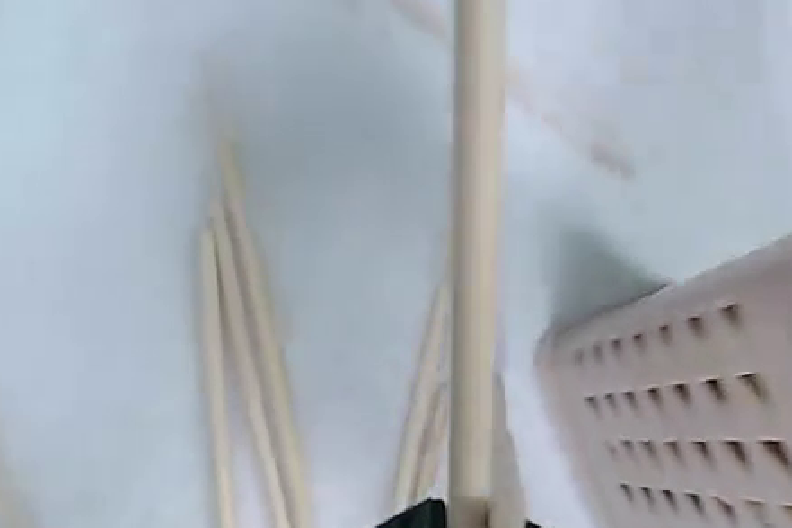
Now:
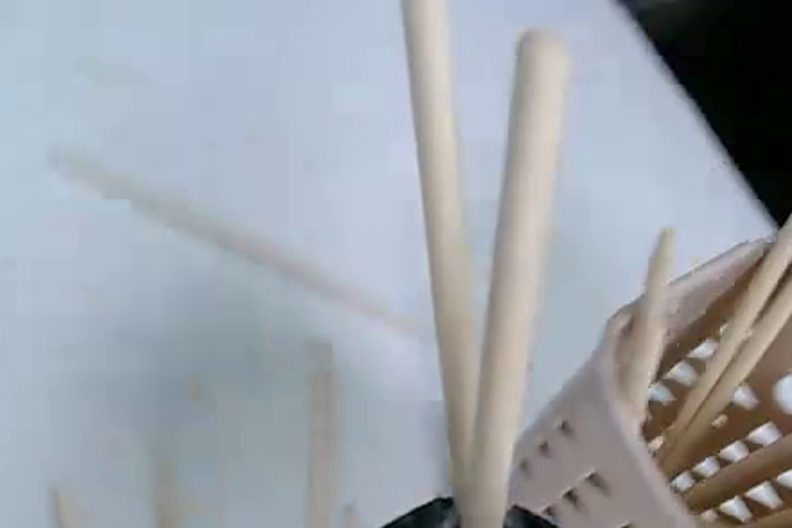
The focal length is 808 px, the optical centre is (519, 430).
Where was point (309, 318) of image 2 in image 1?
[443, 101]
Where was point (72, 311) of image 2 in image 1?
[187, 53]
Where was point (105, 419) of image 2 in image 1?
[214, 186]
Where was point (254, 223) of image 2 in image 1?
out of view
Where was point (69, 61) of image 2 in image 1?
out of view
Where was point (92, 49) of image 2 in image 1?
out of view
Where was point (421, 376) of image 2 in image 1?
[555, 190]
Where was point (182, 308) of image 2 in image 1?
[305, 66]
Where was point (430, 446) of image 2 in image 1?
[551, 273]
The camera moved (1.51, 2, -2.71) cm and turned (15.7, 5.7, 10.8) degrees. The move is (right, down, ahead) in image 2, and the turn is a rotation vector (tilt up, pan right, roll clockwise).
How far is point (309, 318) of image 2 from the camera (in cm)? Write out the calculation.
In image 1: (443, 101)
Lens distortion: small
With the camera's turn undone = (443, 101) rotated by (-15.7, -5.7, -10.8) degrees = (331, 360)
Shift in y = 360 - 318 = 42 px
Pixels from centre = 360 - 430 = -70 px
Depth = (focal length * move down - pixels from centre * move ahead) / shift = (808 * 2 - (-70) * (-2.71)) / 42 = (1616 - 189.7) / 42 = 1426.3 / 42 = 34.0 cm
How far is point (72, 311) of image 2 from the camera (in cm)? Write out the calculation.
In image 1: (187, 53)
Lens distortion: small
With the camera's turn undone = (187, 53) rotated by (-15.7, -5.7, -10.8) degrees = (74, 357)
Shift in y = 357 - 311 = 46 px
Pixels from centre = 357 - 430 = -73 px
Depth = (focal length * move down - pixels from centre * move ahead) / shift = (808 * 2 - (-73) * (-2.71)) / 46 = (1616 - 197.83) / 46 = 1418.17 / 46 = 30.8 cm
